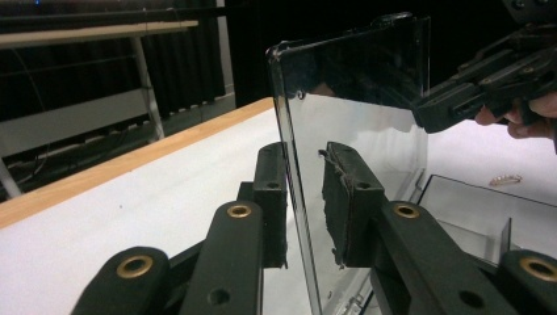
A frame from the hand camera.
Input: What's the depth of the surface at <55, 155> in this frame? A rough figure will do.
Output: Roughly 1.81 m from the viewpoint.
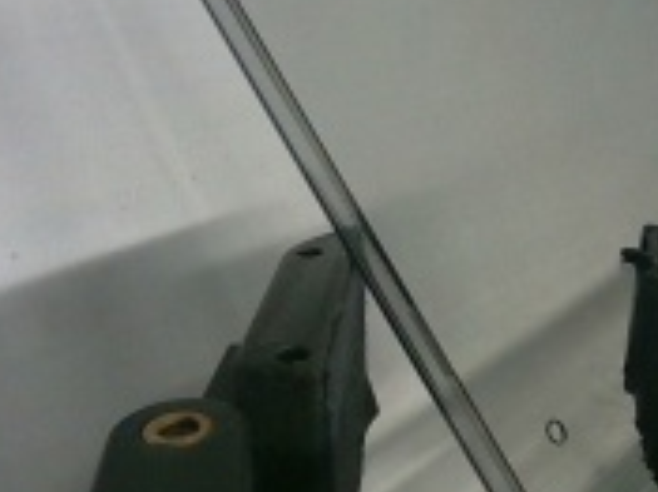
Input: What's the depth of the surface at <193, 148> in this frame? A rough figure will do.
Output: Roughly 0.12 m from the viewpoint.
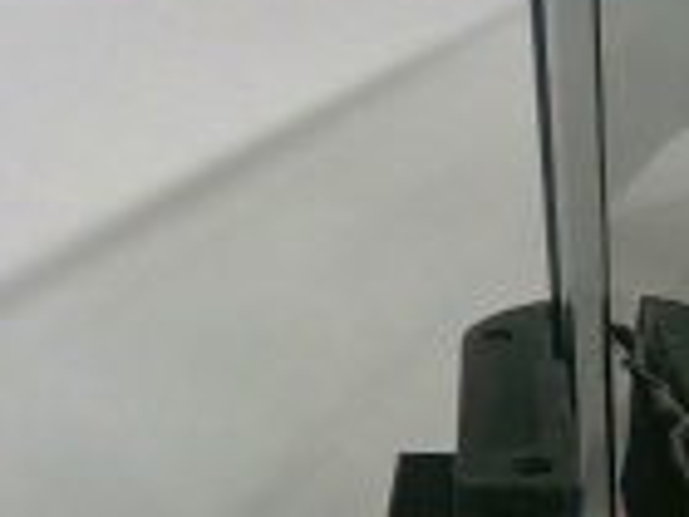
Input: What's the depth of the surface at <253, 430> in this frame? A rough figure will do.
Output: Roughly 0.19 m from the viewpoint.
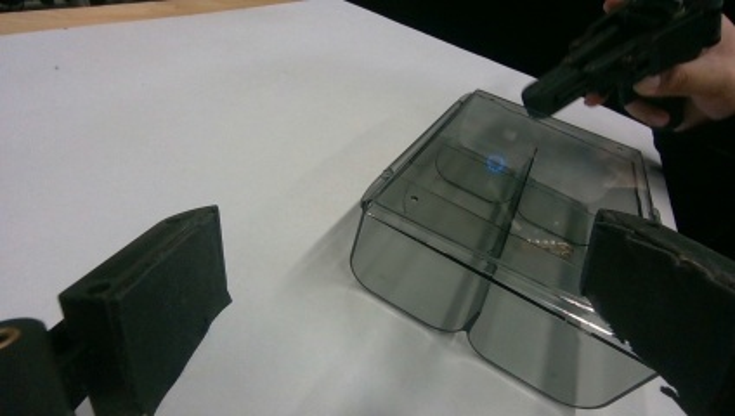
Input: What's the depth of the surface at <260, 325> in this frame? A rough figure will do.
Output: Roughly 0.16 m from the viewpoint.
